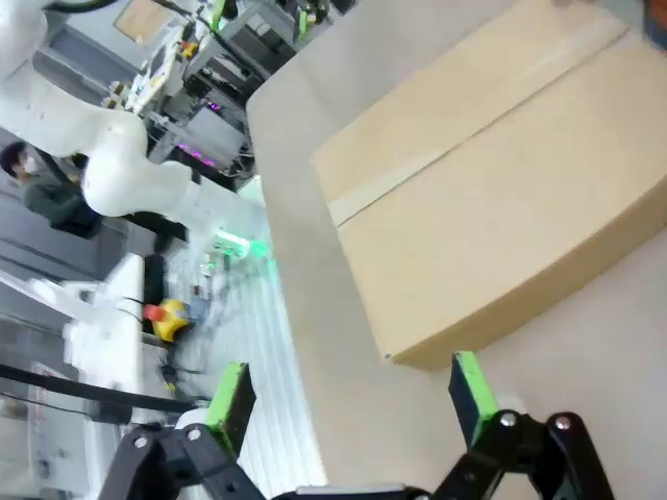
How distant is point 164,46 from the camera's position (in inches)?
90.99

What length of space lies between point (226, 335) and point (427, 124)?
0.600 m

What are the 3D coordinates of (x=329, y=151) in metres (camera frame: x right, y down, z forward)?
(-0.004, -0.113, 0.385)

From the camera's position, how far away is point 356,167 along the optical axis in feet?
1.156

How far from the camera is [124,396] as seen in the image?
0.488 metres

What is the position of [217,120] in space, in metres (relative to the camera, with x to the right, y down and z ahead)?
(-0.709, -0.841, 2.107)

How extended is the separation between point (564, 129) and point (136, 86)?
263.9cm

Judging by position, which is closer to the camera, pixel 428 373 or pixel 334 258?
pixel 428 373

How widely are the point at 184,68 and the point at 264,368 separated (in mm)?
1845

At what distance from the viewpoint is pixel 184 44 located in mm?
2001

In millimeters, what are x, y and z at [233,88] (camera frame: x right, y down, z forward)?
(-600, -1025, 2045)

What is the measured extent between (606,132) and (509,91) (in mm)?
95

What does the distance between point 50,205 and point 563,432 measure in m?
2.669

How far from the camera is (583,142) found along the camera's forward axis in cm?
22.5

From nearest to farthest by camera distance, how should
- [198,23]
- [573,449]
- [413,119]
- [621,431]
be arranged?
1. [573,449]
2. [621,431]
3. [413,119]
4. [198,23]

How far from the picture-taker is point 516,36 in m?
0.287

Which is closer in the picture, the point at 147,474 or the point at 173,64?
the point at 147,474

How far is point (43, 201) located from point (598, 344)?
8.849 ft

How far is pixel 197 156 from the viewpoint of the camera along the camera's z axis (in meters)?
2.140

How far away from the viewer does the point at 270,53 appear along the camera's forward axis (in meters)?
1.988

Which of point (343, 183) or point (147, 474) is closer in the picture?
point (147, 474)

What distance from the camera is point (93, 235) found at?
2.191 metres

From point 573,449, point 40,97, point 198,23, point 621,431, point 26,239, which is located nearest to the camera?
point 573,449
